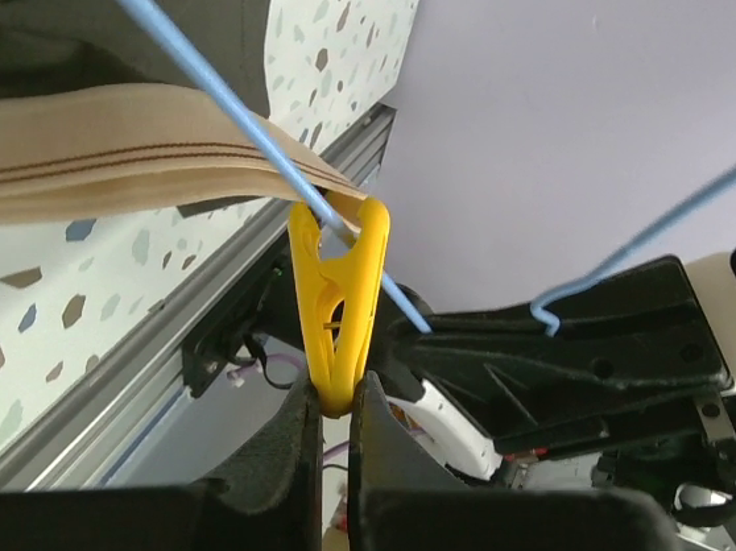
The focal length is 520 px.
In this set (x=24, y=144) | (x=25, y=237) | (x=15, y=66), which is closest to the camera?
(x=24, y=144)

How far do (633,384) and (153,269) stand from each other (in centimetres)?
23.3

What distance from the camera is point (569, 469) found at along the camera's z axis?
42.5 centimetres

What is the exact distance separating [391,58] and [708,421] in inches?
17.40

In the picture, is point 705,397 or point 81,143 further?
point 705,397

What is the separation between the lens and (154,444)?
14.38 inches

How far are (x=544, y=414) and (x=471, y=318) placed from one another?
60mm

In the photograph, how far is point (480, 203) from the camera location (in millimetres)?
651

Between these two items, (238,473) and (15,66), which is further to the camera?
(15,66)

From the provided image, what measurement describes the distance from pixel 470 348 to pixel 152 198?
0.409ft

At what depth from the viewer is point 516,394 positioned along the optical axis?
220 millimetres

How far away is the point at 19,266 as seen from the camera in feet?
0.607

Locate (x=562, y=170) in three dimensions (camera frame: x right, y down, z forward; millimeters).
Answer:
(223, -120, 587)

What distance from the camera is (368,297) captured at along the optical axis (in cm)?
13.0

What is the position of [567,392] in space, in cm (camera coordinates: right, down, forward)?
(8.6, 5.0, 21.7)

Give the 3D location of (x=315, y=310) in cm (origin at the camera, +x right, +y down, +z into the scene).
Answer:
(-1.3, 0.9, 13.1)

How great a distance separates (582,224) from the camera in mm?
616

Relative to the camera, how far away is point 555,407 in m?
0.220

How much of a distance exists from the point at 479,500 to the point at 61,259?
21.4cm

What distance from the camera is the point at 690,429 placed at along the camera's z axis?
20.6 centimetres

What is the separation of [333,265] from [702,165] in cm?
54.4

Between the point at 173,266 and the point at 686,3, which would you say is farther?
the point at 686,3

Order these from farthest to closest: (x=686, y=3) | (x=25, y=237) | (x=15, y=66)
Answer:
1. (x=686, y=3)
2. (x=25, y=237)
3. (x=15, y=66)
